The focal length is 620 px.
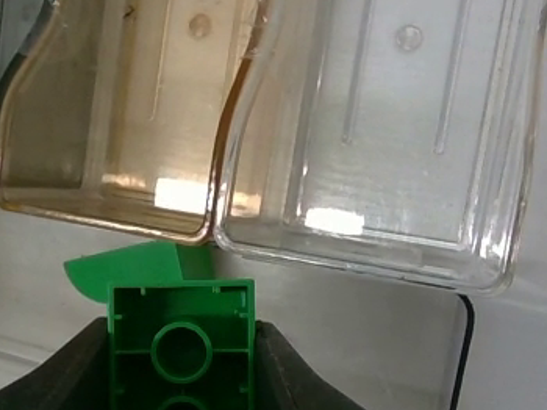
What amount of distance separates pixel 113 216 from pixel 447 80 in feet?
0.413

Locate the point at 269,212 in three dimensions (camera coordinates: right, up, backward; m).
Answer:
(-0.002, -0.003, -0.239)

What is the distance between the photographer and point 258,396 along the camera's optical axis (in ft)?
0.406

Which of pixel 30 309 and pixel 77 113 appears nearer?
pixel 77 113

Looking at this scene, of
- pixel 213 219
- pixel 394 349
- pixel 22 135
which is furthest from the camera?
pixel 394 349

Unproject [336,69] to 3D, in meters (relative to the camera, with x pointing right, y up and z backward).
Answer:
(0.023, 0.050, -0.236)

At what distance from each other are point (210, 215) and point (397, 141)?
0.282 feet

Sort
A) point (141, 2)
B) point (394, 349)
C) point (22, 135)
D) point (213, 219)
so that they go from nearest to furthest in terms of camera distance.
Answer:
point (213, 219) → point (22, 135) → point (394, 349) → point (141, 2)

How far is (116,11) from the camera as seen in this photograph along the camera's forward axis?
0.825ft

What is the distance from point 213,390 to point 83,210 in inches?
3.83

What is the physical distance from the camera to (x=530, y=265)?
219 millimetres

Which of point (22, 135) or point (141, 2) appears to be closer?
point (22, 135)

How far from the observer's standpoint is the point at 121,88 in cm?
25.6

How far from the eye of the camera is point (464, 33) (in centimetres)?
22.6

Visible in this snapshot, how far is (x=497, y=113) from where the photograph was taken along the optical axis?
0.731 feet

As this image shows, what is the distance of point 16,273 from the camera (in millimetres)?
268

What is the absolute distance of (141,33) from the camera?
255mm

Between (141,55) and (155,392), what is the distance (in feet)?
0.542

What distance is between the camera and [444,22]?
228 mm

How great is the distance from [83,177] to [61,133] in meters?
0.025

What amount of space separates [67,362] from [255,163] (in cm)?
14.4

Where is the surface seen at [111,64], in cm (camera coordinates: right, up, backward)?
(-6.7, 5.8, -25.3)
